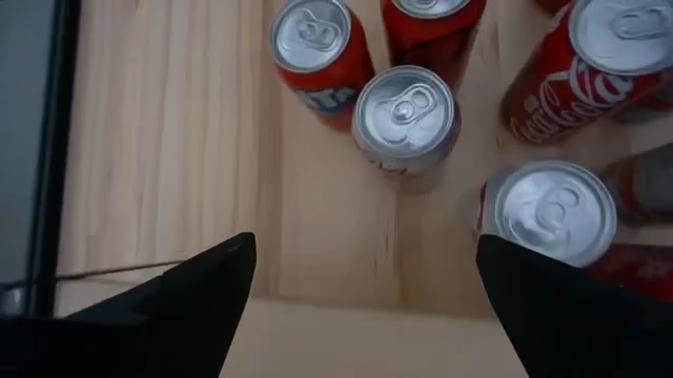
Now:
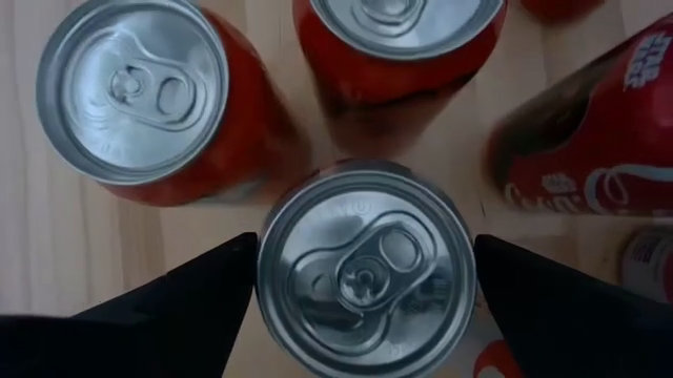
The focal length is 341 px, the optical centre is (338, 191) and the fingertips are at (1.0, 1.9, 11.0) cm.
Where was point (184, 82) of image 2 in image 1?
[331, 31]
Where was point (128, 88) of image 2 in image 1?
[307, 33]
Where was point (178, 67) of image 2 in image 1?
[329, 25]
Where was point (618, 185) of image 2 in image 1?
[550, 90]
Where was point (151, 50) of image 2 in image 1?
[318, 17]
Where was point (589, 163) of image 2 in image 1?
[537, 81]
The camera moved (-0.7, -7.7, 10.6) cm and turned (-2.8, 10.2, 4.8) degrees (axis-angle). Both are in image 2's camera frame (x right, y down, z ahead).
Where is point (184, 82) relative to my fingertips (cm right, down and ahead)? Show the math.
In image 1: (331, 31)
Lens distortion: small
Corrected for the turn = (331, 31) rotated by (2.8, -10.2, -4.8) degrees = (254, 10)
Disparity in y = 10 - 82 = -72 px
Pixels from centre = 10 - 191 = -181 px
Depth = (focal length * move down - pixels from centre * move ahead) / disparity = (341 * (-7.7) - (-181) * 10.6) / (-72) = (-2625.7 - (-1918.6)) / (-72) = -707.1 / (-72) = 9.8 cm
Right of the camera = (x - centre x) * depth / focal length = (184 - 338) * 9.8 / 341 = -4.4 cm
Down from the camera = (y - centre y) * depth / focal length = (82 - 191) * 9.8 / 341 = -3.1 cm
From the fingertips = (right, down, depth) - fingertips = (-4.4, -3.1, 9.8) - (1.0, 1.9, 11.0) = (-5.4, -5.0, -1.2) cm
Would closing now pinch that exact spot? no
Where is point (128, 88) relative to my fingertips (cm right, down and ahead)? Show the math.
In image 1: (307, 33)
Lens distortion: small
Corrected for the turn = (307, 33) rotated by (2.8, -10.2, -4.8) degrees = (228, 12)
Disparity in x = 228 - 128 = 100 px
Pixels from centre = 228 - 338 = -110 px
Depth = (focal length * move right - pixels from centre * move ahead) / disparity = (341 * (-0.7) - (-110) * 10.6) / 100 = (-238.7 - (-1166)) / 100 = 927.3 / 100 = 9.3 cm
Right of the camera = (x - centre x) * depth / focal length = (128 - 338) * 9.3 / 341 = -5.7 cm
Down from the camera = (y - centre y) * depth / focal length = (88 - 191) * 9.3 / 341 = -2.8 cm
From the fingertips = (right, down, depth) - fingertips = (-5.7, -2.8, 9.3) - (1.0, 1.9, 11.0) = (-6.7, -4.7, -1.7) cm
Would closing now pinch that exact spot? no
